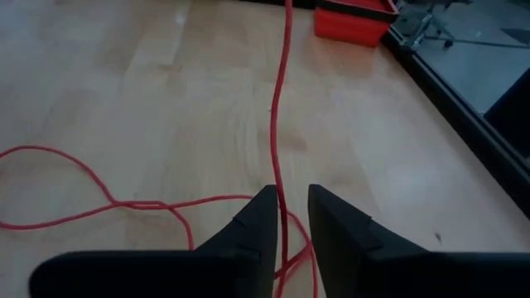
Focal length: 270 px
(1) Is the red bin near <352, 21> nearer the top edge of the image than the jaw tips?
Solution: yes
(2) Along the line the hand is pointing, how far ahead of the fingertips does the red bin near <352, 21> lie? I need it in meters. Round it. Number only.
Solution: 0.31
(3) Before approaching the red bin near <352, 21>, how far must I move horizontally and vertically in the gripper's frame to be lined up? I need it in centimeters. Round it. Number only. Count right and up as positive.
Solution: [+11, +9]
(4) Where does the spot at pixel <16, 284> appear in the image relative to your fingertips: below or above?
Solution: below
